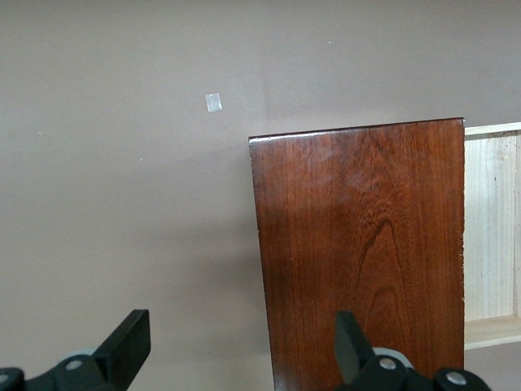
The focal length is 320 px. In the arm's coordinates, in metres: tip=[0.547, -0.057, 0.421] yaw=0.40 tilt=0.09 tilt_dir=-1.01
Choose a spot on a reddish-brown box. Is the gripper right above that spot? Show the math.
Reddish-brown box: at (358, 244)
Spot straight below the gripper: (254, 192)
Offset right in the picture ≈ 0.130 m
Offset up in the picture ≈ -0.035 m
Picture right, in the arm's axes = (cos(yaw), sin(yaw)) = (cos(0.40), sin(0.40)) = (0.921, 0.389)
Picture up, in the arm's axes = (-sin(yaw), cos(yaw)) = (-0.389, 0.921)
Move = offset right × picture right + offset up × picture up = 0.130 × (0.921, 0.389) + (-0.035) × (-0.389, 0.921) = (0.133, 0.018) m
Goal = tip + move = (0.547, -0.057) + (0.133, 0.018) = (0.680, -0.039) m
Length of the move = √(0.133² + 0.018²) = 0.134 m
Lined up (within 0.02 m)? 0.134 ≥ 0.02, so no
